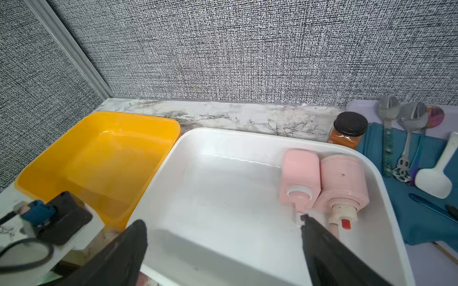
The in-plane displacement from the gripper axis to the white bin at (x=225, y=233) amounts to 2 millimeters to the right and 182 millimeters down.
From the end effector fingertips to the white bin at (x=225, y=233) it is 220 millimeters.
